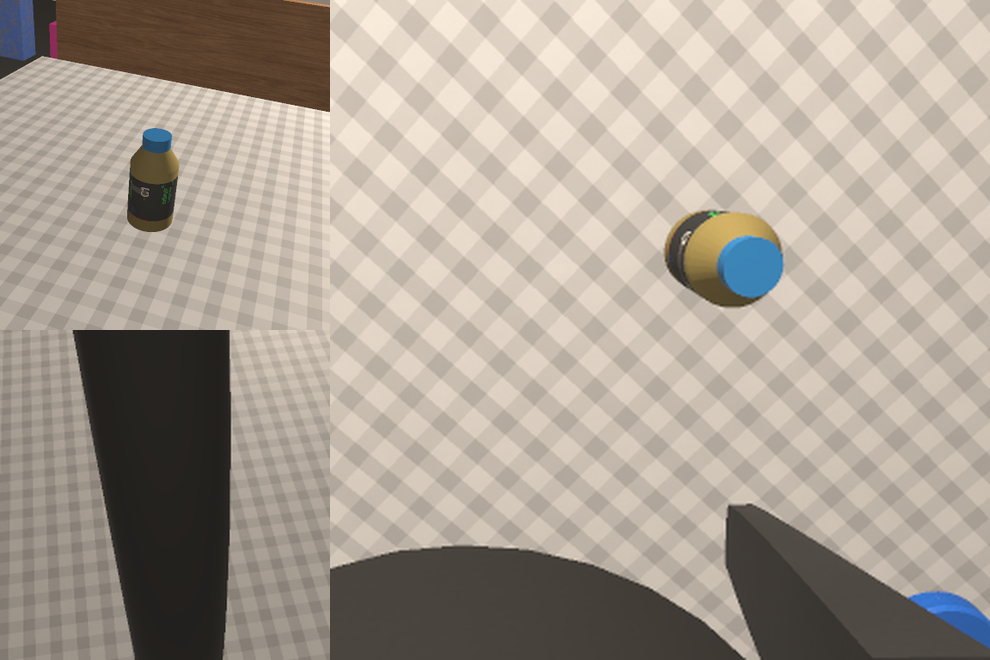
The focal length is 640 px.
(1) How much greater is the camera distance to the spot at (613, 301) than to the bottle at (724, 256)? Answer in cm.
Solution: 10.0 centimetres
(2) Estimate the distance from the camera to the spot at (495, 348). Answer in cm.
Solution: 42.9 centimetres
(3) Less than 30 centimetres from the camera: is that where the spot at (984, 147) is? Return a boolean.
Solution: false
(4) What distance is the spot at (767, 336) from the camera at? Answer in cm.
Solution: 46.1 centimetres
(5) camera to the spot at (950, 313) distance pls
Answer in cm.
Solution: 47.9 centimetres
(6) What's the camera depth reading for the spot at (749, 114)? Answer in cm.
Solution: 42.9 centimetres
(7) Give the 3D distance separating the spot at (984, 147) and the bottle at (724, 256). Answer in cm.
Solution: 22.4 centimetres
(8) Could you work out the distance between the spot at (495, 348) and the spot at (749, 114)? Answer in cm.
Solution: 22.2 centimetres
